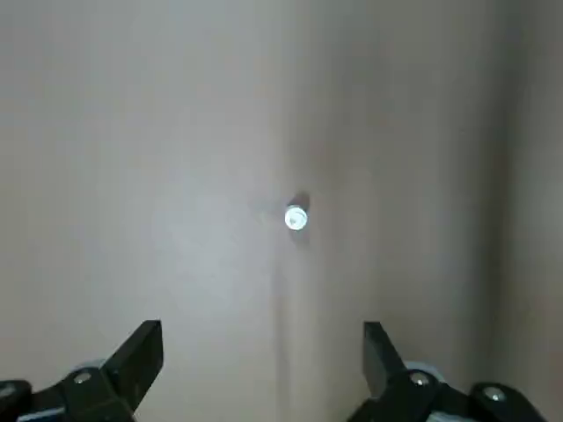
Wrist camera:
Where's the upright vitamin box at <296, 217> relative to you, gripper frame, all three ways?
2.3 cm to the right, then 0.3 cm up, then 35.5 cm forward
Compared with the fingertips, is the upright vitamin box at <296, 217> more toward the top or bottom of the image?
top
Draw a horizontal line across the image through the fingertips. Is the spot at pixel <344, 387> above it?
no
